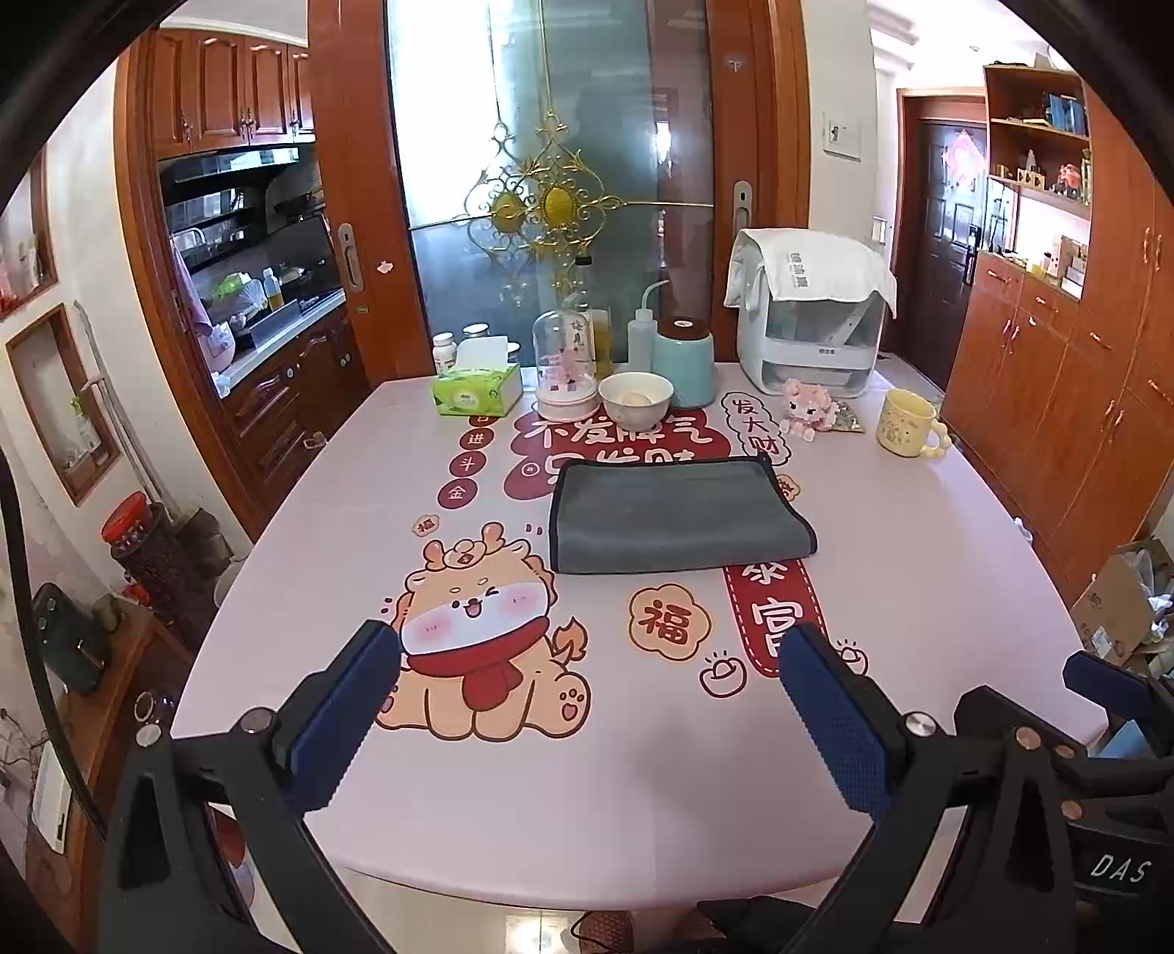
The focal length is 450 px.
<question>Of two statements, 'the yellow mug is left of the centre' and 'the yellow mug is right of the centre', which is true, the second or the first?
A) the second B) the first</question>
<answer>A</answer>
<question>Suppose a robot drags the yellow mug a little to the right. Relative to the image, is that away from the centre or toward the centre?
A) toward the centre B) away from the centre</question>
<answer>B</answer>
